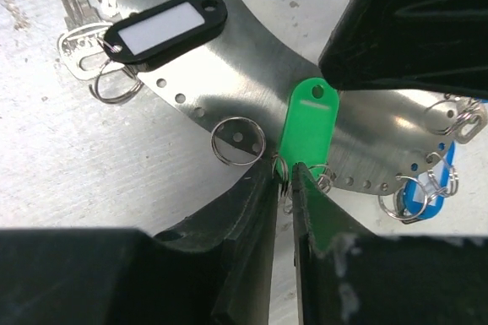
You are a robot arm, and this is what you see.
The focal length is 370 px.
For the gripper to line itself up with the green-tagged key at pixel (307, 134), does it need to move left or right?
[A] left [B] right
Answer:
B
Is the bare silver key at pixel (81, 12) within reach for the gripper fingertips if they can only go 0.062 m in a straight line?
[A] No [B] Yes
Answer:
A
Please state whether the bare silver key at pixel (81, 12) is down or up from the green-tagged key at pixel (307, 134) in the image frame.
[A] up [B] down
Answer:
A
